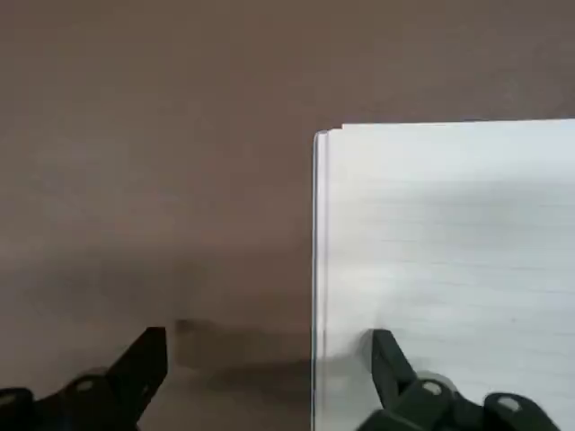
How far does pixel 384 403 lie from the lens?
0.388 feet

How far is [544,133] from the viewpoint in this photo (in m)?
0.133

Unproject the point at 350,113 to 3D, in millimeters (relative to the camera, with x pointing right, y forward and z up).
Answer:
(26, 148, 46)

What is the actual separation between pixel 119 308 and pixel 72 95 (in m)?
0.101

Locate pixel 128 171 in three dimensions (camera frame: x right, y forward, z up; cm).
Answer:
(-7.3, 15.8, 2.2)

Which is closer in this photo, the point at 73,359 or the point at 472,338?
the point at 472,338

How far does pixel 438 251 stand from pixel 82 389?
129 mm

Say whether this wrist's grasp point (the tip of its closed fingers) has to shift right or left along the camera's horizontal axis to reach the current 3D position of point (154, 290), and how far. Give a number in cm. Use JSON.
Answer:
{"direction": "left", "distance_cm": 5.3}

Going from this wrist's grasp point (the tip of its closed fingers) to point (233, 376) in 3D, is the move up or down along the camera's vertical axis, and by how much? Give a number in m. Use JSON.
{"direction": "down", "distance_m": 0.020}

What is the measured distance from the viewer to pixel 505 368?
13.8cm

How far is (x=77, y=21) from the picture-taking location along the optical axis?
0.158 metres

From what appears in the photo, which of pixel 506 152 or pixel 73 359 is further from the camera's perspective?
pixel 73 359

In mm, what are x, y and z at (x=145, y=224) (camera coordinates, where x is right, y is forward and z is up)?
(-65, 158, -2)

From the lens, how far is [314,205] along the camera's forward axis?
150 millimetres

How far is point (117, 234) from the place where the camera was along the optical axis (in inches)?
6.27

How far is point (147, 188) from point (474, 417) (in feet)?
0.482

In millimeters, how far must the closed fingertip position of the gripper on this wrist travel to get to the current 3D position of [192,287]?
41

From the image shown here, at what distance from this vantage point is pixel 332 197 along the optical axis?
0.474ft

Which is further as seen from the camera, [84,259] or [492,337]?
[84,259]

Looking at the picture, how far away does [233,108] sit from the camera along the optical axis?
153 millimetres

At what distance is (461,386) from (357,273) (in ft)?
0.204

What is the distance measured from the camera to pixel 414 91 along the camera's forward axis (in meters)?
0.145

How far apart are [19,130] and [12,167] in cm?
1.8

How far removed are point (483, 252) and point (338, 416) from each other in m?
0.091

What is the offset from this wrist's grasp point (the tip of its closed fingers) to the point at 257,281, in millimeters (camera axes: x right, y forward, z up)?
(-6, -2, 24)
